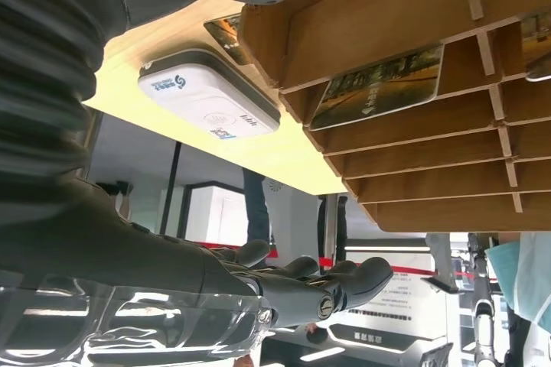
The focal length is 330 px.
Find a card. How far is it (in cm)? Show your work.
Pixel: (394, 86)
Endpoints: (318, 107), (439, 72)
Apparent span = √((439 - 318)² + (107 - 72)²) = 126 px
Physical span ≈ 5.3 cm
Distance from the camera = focal length · physical span / apparent span = 330 · 5.3 / 126 = 13.9 cm
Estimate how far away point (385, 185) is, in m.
0.233
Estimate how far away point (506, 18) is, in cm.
12.0
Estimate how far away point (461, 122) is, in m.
0.167
